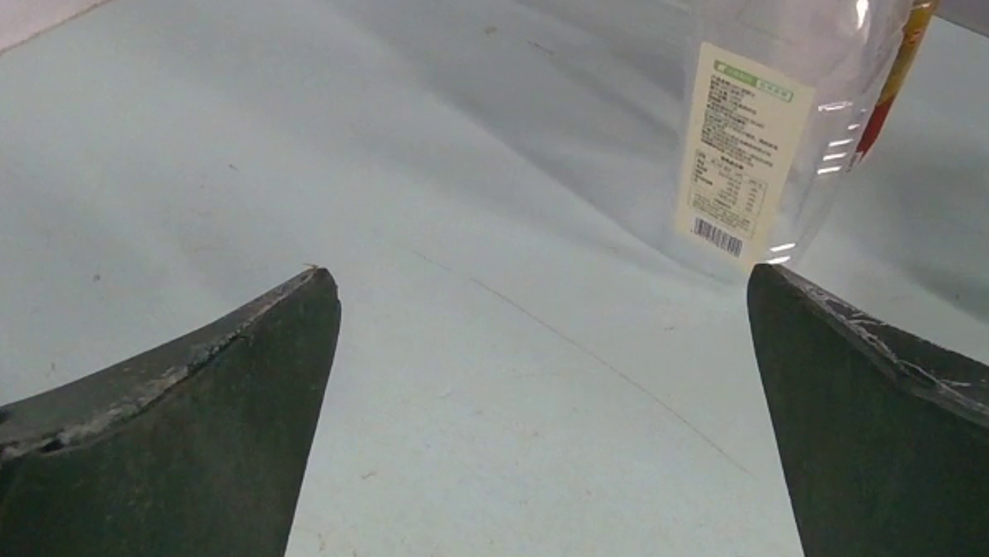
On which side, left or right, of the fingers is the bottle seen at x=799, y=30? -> Right.
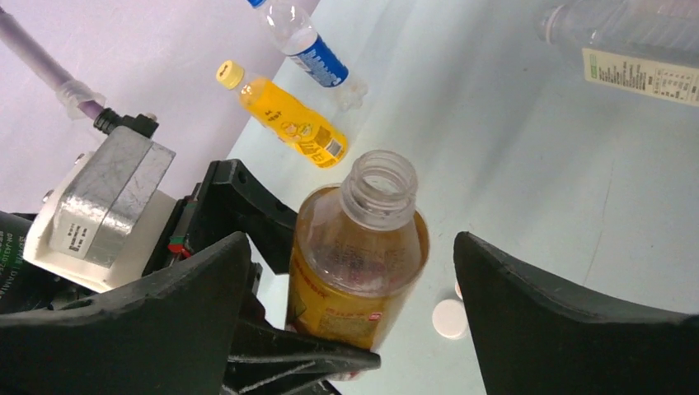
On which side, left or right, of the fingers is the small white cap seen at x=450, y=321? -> Right.
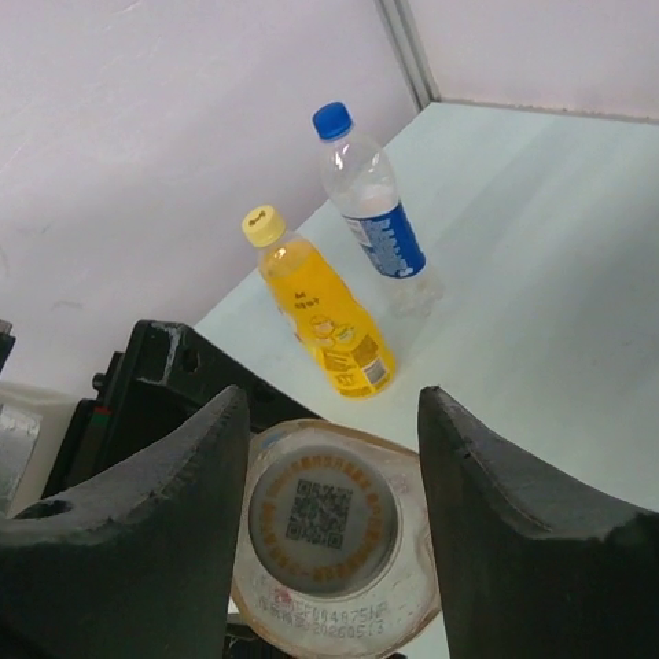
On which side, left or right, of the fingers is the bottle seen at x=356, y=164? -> Right.
